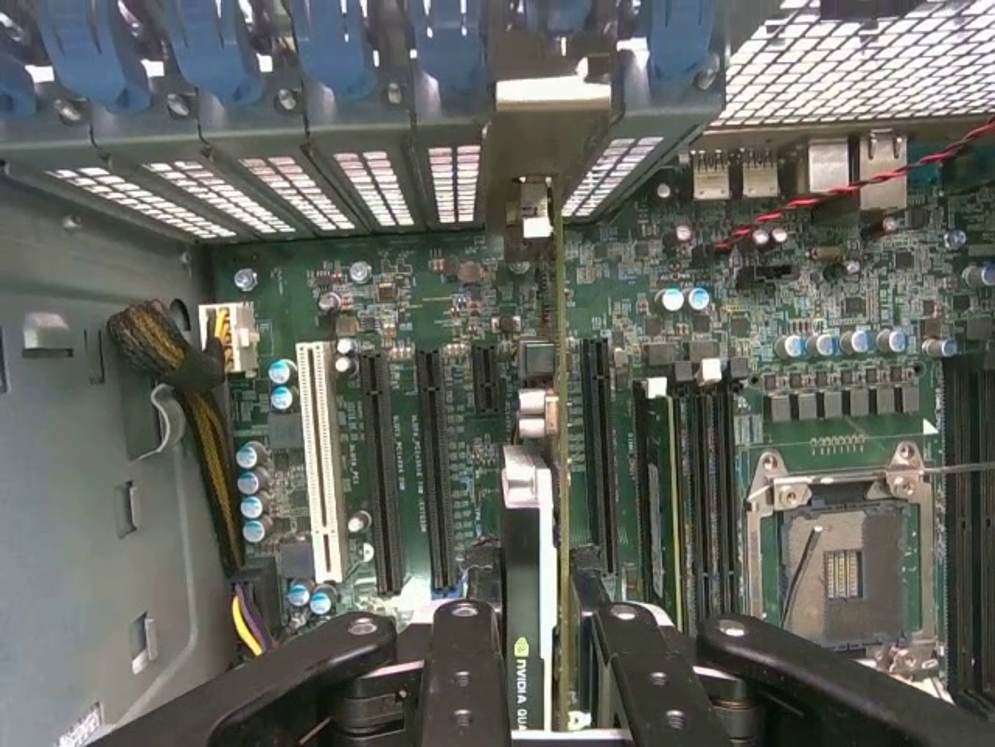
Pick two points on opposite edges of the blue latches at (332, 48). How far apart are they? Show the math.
Actual span ≈ 1.2 cm
Edges: (299, 55), (367, 42)
Span in the image = sqrt((367 - 299)^2 + (55 - 42)^2) = 69 px
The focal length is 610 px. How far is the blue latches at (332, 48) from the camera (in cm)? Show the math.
Depth = focal length * actual span / span in the image = 610 * 1.2 / 69 = 10.6 cm
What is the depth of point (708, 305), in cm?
23.2
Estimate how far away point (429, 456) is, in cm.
22.7
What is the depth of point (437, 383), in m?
0.23
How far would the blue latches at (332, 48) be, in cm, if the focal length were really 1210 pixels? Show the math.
Depth = focal length * actual span / span in the image = 1210 * 1.2 / 69 = 21.0 cm
